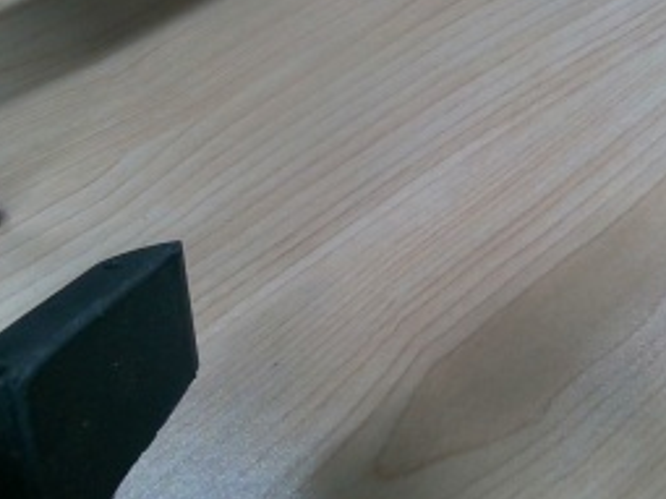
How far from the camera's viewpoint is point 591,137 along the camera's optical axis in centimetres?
19.7

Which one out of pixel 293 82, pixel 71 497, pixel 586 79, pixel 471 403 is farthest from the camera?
pixel 293 82

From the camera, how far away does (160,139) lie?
10.31 inches

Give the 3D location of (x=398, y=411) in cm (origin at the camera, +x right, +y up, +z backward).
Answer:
(1.9, -4.5, -16.0)

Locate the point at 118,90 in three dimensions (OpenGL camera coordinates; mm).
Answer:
(-105, 80, -296)

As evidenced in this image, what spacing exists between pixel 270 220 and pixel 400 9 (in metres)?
0.138

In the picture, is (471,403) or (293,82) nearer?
(471,403)

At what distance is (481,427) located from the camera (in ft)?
0.494

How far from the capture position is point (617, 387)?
0.477 ft

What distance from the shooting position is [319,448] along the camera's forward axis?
0.160m

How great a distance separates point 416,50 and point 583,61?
0.074m

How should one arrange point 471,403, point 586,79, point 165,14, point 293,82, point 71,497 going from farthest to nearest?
point 165,14 > point 293,82 > point 586,79 > point 471,403 > point 71,497

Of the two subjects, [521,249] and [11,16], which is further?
[11,16]

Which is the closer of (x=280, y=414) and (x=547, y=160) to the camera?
(x=280, y=414)

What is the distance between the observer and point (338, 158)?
226 millimetres

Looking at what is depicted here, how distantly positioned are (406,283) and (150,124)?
0.154 m

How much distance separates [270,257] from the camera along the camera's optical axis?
8.07 inches

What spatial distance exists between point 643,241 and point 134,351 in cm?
15.2

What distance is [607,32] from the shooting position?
22.7 centimetres

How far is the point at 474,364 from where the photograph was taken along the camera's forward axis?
0.528ft

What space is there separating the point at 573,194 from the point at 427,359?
7.7 cm

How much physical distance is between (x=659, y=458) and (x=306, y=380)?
0.322 ft

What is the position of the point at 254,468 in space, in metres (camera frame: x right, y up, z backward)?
(-0.021, -0.060, -0.162)
